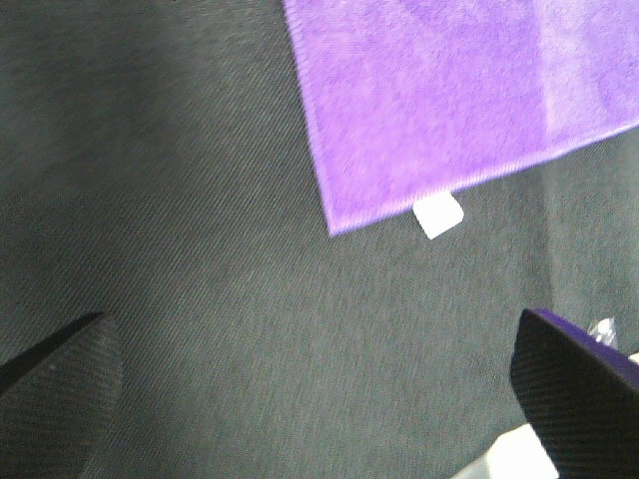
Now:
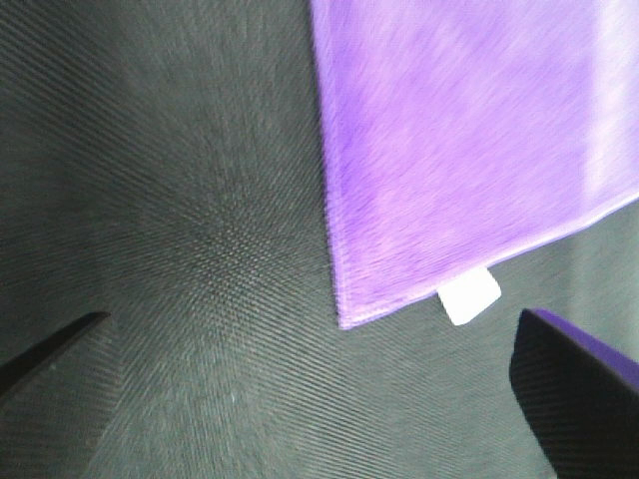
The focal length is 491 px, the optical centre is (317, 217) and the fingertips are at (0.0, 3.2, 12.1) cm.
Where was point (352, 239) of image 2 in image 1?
[331, 164]
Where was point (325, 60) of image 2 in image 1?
[297, 31]
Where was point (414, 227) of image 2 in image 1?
[384, 156]
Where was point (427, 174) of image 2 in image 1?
[391, 115]
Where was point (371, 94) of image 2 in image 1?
[336, 53]
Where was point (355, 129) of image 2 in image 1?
[326, 80]
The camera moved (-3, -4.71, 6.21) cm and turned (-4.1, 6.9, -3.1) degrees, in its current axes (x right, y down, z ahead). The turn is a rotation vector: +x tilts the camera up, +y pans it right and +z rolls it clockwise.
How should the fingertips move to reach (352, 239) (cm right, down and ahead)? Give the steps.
In image 1: (331, 164)
Lens distortion: small
Corrected for the turn = (331, 164) rotated by (4.1, -6.9, 3.1) degrees = (275, 127)
Shift in y = 127 − 239 = -112 px
Pixels from centre = 127 − 217 = -90 px
Depth = (focal length × move down − pixels from centre × move ahead) ÷ shift = (491 × (-4.71) − (-90) × 6.21) ÷ (-112) = (-2312.61 − (-558.9)) ÷ (-112) = -1753.71 ÷ (-112) = 15.7 cm
Right of the camera = (x − centre x) × depth ÷ focal length = (352 − 317) × 15.7 ÷ 491 = 1.1 cm
Down from the camera = (y − centre y) × depth ÷ focal length = (239 − 217) × 15.7 ÷ 491 = 0.7 cm
From the fingertips = (right, down, depth) − fingertips = (1.1, 0.7, 15.7) − (0.0, 3.2, 12.1) = (1.1, -2.5, 3.6) cm
Between the fingers? no
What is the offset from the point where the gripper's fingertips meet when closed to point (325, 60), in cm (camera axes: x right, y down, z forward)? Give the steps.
In image 1: (297, 31)
Lens distortion: small
Corrected for the turn = (297, 31) rotated by (4.1, -6.9, 3.1) degrees = (247, -15)
Shift in x = 247 − 325 = -78 px
Pixels from centre = 247 − 317 = -70 px
Depth = (focal length × move right − pixels from centre × move ahead) ÷ shift = (491 × (-3) − (-70) × 6.21) ÷ (-78) = (-1473 − (-434.7)) ÷ (-78) = -1038.3 ÷ (-78) = 13.3 cm
Right of the camera = (x − centre x) × depth ÷ focal length = (325 − 317) × 13.3 ÷ 491 = 0.2 cm
Down from the camera = (y − centre y) × depth ÷ focal length = (60 − 217) × 13.3 ÷ 491 = -4.3 cm
From the fingertips = (right, down, depth) − fingertips = (0.2, -4.3, 13.3) − (0.0, 3.2, 12.1) = (0.2, -7.5, 1.2) cm
Between the fingers? no
